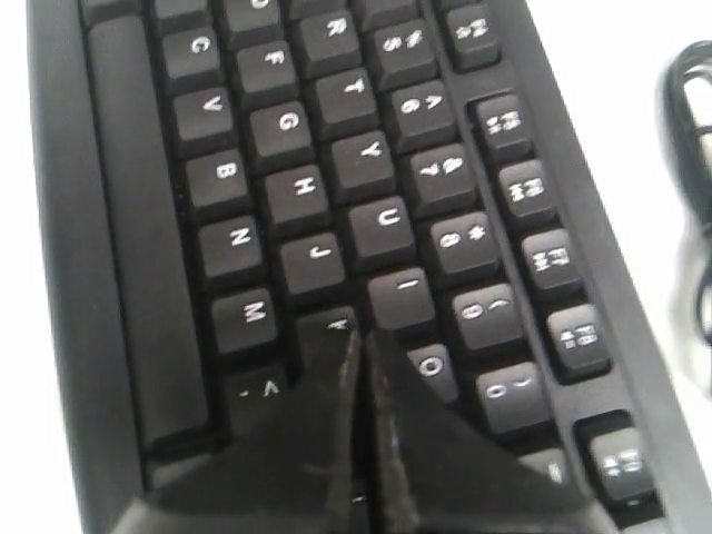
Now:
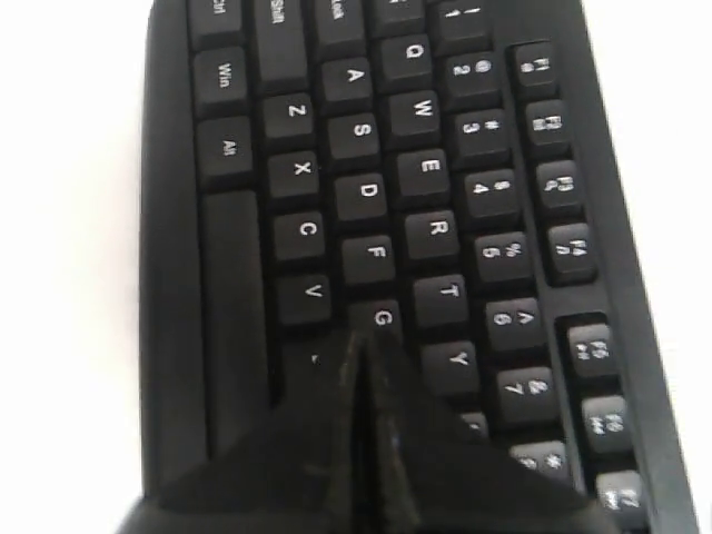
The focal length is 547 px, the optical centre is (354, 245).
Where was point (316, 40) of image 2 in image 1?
out of view
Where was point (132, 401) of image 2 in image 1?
[37, 257]
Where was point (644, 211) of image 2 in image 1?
[545, 20]
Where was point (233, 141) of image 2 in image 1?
out of view
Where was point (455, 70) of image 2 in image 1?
out of view
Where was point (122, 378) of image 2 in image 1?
[25, 236]
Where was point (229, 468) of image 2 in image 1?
on the gripper
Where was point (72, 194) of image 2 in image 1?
out of view
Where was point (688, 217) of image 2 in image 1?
[587, 21]
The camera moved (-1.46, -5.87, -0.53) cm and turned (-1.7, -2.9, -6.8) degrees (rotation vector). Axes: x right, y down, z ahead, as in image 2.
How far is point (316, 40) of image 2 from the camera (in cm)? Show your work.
Same point in image 1: out of view, so can't triangulate
Depth by eye ≈ 17.1 cm
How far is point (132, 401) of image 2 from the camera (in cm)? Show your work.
Same point in image 1: (37, 257)
Lens distortion: small
With the camera's turn undone = (37, 257) rotated by (1.7, 2.9, 6.8) degrees = (74, 206)
Parallax in y = 206 - 401 = -195 px
Pixels from centre = 206 - 245 = -39 px
Depth = (focal length * move down - pixels from centre * move ahead) / parallax = (547 * (-5.87) - (-39) * (-0.53)) / (-195) = (-3210.89 - 20.67) / (-195) = -3231.56 / (-195) = 16.6 cm
